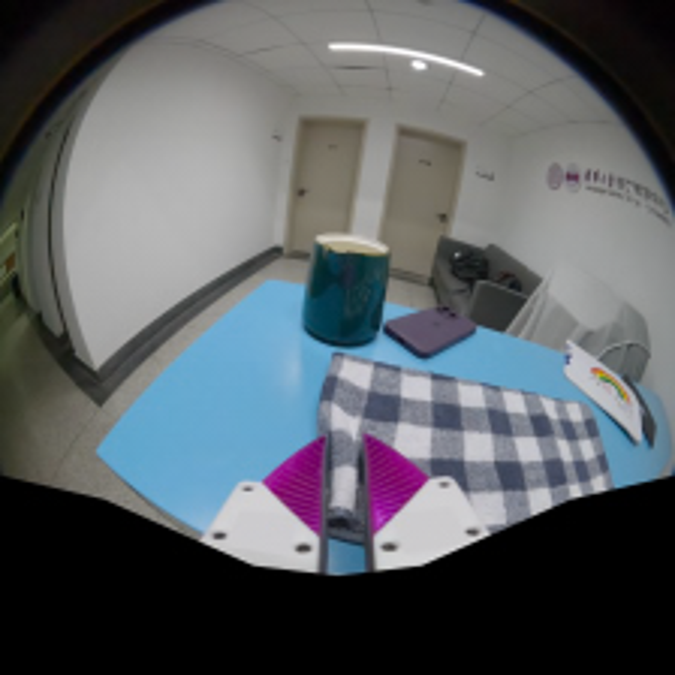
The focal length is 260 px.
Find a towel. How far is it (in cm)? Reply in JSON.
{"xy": [468, 441], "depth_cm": 19.4}
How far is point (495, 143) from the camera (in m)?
2.259
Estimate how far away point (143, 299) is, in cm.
151.6
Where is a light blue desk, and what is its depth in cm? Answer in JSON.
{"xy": [212, 417], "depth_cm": 20.0}
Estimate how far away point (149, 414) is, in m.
0.183
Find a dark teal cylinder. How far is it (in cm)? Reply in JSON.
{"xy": [345, 293], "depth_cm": 28.2}
